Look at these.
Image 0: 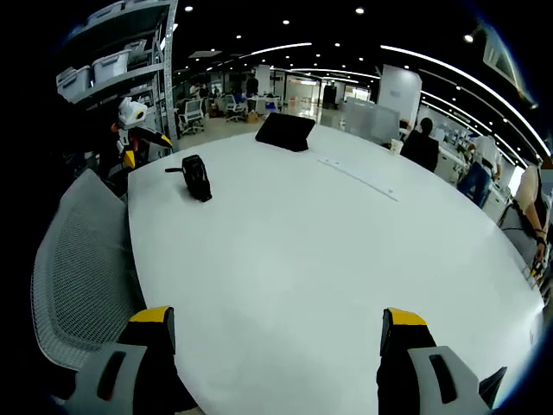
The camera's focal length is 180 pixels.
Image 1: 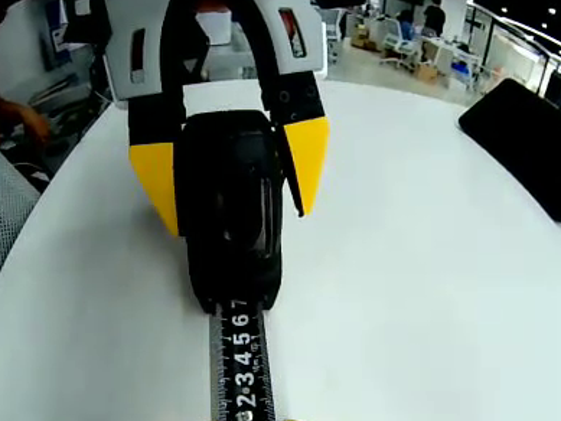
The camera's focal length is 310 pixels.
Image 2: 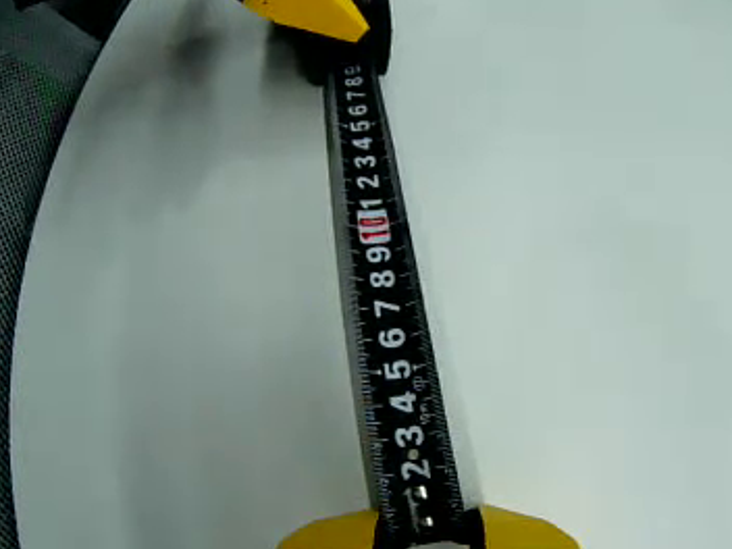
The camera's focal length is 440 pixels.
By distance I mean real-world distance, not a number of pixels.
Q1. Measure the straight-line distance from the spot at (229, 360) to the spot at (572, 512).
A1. 5.1 in

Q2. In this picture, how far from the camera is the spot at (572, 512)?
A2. 4.5 in

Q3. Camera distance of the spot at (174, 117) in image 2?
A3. 8.4 in

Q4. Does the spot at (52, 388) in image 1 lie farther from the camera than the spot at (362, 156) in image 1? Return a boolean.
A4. false

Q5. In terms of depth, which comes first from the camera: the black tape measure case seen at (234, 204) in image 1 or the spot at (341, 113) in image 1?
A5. the black tape measure case seen at (234, 204) in image 1

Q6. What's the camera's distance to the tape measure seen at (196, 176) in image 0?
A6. 14.2 in

